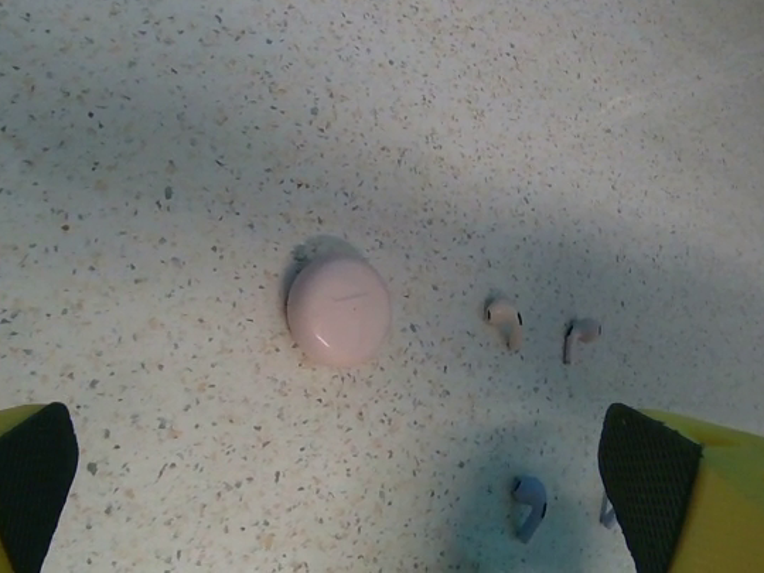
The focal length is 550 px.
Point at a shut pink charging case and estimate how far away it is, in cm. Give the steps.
Pixel: (338, 309)
Edges: (338, 256), (338, 365)
Apparent size = 365 - 256 = 109 px
Physical size ≈ 4.6 cm
Depth = focal length * physical size / apparent size = 550 * 4.6 / 109 = 23.2 cm
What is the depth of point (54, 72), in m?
0.21
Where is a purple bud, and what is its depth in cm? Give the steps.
Pixel: (527, 505)
Edges: (529, 477), (529, 538)
Apparent size = 538 - 477 = 61 px
Physical size ≈ 3.0 cm
Depth = focal length * physical size / apparent size = 550 * 3.0 / 61 = 27.0 cm
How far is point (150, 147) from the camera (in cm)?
22.3
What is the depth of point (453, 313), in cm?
29.4
